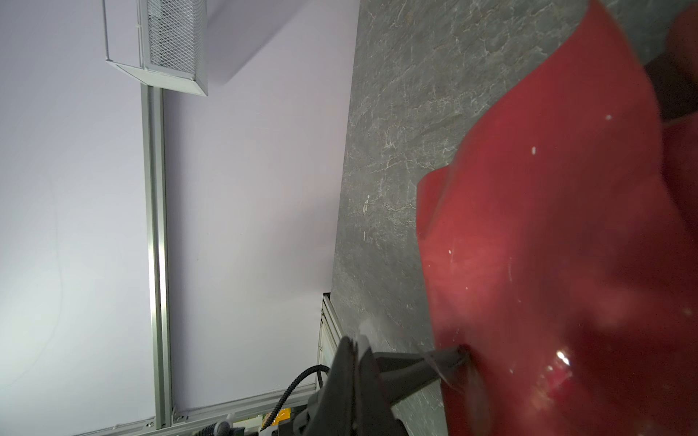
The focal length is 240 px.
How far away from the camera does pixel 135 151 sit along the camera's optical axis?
47.2 centimetres

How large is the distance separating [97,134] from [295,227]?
0.403 m

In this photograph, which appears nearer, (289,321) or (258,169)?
(258,169)

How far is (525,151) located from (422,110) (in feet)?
0.720

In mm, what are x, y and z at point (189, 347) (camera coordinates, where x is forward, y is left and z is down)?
(601, 401, 316)

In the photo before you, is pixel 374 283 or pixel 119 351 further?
pixel 119 351

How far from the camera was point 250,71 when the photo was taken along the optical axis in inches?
20.33

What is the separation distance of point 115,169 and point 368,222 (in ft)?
1.617

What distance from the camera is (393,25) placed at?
37.8 cm

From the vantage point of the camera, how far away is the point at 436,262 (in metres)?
0.158

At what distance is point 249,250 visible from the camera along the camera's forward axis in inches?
23.43

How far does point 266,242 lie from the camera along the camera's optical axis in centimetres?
60.3

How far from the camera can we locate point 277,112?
548 mm

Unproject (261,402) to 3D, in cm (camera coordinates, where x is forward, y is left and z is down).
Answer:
(68.3, 25.5, 50.3)

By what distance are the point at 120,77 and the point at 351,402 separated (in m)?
0.628

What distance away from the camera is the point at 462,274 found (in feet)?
0.448

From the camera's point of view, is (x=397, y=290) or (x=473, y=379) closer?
(x=473, y=379)
